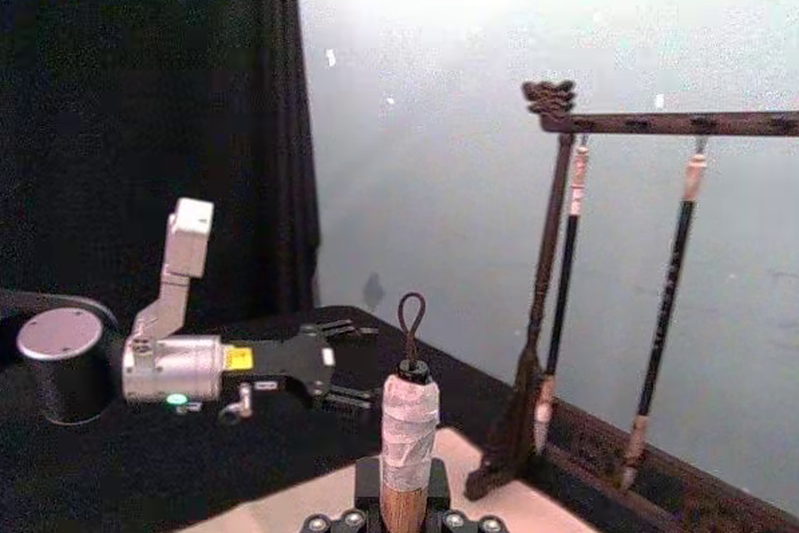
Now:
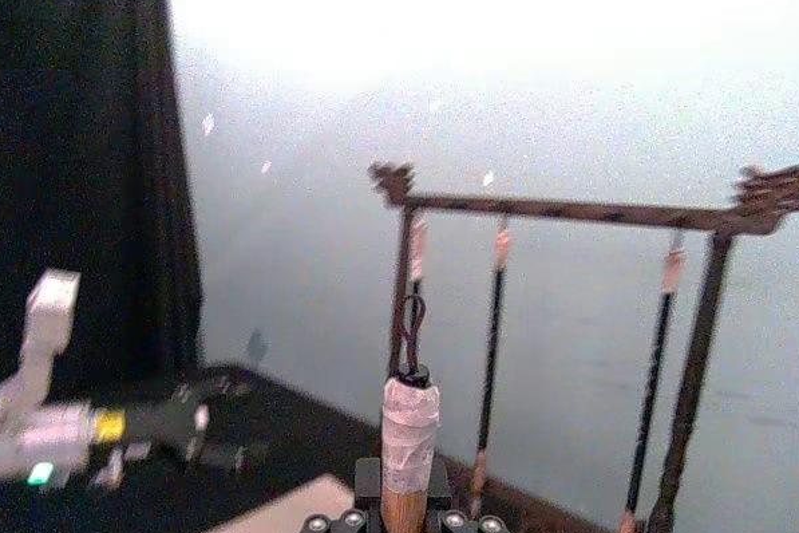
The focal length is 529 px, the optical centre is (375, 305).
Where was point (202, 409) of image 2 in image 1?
[328, 350]
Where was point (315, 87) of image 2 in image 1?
[451, 6]
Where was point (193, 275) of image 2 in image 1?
[313, 216]
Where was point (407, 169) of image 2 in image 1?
[568, 86]
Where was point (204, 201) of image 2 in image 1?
[325, 140]
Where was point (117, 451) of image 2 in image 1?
[246, 385]
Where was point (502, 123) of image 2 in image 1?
[687, 30]
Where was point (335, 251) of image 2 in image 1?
[465, 190]
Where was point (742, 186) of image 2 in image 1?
out of view
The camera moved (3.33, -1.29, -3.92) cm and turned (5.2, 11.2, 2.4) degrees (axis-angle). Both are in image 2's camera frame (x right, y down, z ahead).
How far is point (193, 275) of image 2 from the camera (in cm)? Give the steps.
Same point in image 1: (313, 216)
Lens distortion: small
Corrected for the turn = (313, 216) rotated by (-5.2, -11.2, -2.4) degrees = (203, 267)
Disparity in x = 203 - 193 = 10 px
Pixels from centre = 203 - 375 = -172 px
Depth = (focal length × move right - pixels from centre × move ahead) / disparity = (529 × 3.33 - (-172) × (-3.92)) / 10 = (1761.57 - 674.24) / 10 = 1087.33 / 10 = 108.7 cm
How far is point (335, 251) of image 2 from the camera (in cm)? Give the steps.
Same point in image 1: (465, 190)
Lens distortion: small
Corrected for the turn = (465, 190) rotated by (-5.2, -11.2, -2.4) degrees = (356, 239)
Disparity in x = 356 - 335 = 21 px
Pixels from centre = 356 - 375 = -19 px
Depth = (focal length × move right - pixels from centre × move ahead) / disparity = (529 × 3.33 - (-19) × (-3.92)) / 21 = (1761.57 - 74.48) / 21 = 1687.09 / 21 = 80.3 cm
